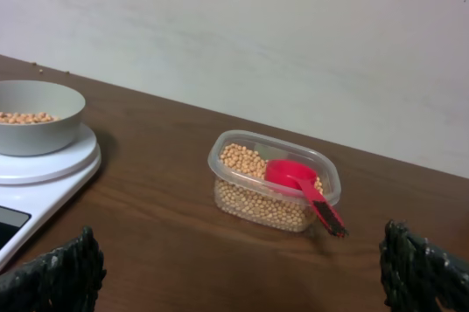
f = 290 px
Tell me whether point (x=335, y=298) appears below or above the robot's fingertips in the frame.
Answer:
below
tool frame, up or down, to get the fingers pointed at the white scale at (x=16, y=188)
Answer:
down
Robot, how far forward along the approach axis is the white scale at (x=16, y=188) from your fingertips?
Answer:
approximately 17.5 cm
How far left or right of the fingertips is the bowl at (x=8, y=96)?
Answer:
28.0 cm left
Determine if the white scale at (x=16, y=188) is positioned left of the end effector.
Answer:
yep
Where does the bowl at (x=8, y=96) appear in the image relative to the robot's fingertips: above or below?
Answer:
above
